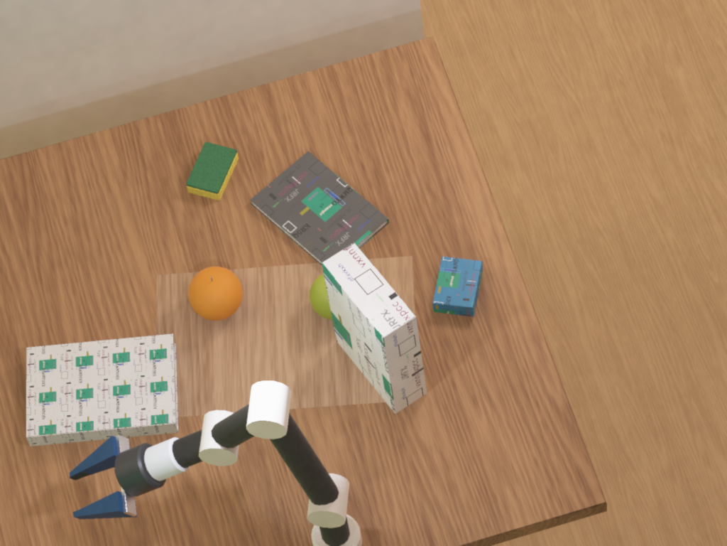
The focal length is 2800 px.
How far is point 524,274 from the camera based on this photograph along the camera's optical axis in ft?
17.437

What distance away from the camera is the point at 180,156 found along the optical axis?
14.783ft

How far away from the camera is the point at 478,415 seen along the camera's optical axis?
421.6 centimetres

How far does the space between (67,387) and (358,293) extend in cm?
50.7

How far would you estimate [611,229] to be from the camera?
17.550 ft

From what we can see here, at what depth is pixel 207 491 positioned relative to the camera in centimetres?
419.0

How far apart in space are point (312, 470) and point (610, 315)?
58.00 inches

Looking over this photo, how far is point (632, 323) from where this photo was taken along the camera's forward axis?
5.239m

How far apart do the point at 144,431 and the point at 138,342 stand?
0.483 feet

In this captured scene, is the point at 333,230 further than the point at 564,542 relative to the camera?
No

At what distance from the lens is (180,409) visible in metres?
4.266

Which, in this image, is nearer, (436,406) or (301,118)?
(436,406)

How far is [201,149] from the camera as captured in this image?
14.690 ft

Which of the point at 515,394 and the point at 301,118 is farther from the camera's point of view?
the point at 301,118

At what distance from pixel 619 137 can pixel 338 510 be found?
1687mm

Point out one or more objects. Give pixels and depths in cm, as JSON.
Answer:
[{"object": "box", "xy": [457, 286], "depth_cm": 430.2}]

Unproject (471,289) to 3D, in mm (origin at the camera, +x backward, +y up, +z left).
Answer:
(-4297, -26, -166)

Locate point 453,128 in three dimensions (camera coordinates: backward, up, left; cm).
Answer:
(-448.7, 23.2, -14.4)
